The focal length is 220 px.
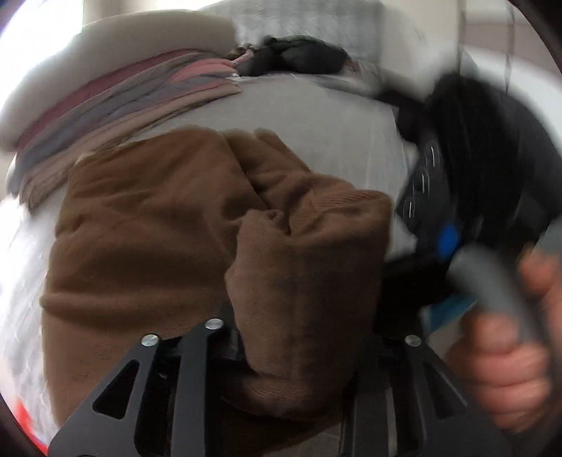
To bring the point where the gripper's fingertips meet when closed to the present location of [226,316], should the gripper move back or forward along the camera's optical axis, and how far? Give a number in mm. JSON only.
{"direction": "back", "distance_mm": 45}

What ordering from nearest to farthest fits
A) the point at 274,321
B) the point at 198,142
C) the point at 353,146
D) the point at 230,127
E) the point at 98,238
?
the point at 274,321 → the point at 98,238 → the point at 198,142 → the point at 353,146 → the point at 230,127

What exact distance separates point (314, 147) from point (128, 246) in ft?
1.047

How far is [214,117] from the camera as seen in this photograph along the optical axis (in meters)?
0.508

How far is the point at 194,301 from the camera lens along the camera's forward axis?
0.416 ft

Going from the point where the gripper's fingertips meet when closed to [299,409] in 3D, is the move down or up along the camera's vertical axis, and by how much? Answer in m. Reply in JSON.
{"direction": "down", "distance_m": 0.026}

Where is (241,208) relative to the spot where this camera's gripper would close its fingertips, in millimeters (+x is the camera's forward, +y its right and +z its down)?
(14, -26, -49)

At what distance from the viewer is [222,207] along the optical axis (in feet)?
0.459

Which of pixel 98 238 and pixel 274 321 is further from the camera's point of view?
pixel 98 238

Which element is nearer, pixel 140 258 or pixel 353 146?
pixel 140 258

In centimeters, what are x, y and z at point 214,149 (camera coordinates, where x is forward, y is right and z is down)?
(17.1, -5.6, -6.8)

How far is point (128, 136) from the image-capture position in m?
0.483

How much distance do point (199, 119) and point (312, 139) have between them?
1.106ft

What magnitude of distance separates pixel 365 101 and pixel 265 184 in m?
0.592

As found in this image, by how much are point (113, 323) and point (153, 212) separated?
9.2cm

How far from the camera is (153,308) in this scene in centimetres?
11.8

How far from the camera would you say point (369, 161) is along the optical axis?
1.058 ft

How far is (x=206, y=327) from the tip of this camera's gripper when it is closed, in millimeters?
62

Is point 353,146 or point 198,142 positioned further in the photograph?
point 353,146

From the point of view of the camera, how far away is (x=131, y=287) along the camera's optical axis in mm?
123

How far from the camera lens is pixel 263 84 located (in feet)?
2.350

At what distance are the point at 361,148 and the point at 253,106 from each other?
349mm

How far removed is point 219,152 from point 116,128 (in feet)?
1.834

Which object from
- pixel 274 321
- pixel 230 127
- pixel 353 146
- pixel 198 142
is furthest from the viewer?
pixel 230 127

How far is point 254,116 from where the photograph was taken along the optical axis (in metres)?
0.479

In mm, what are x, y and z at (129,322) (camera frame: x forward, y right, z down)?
(111, -102, 63)

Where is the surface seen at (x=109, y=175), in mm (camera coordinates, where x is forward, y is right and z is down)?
(173, -182, -57)
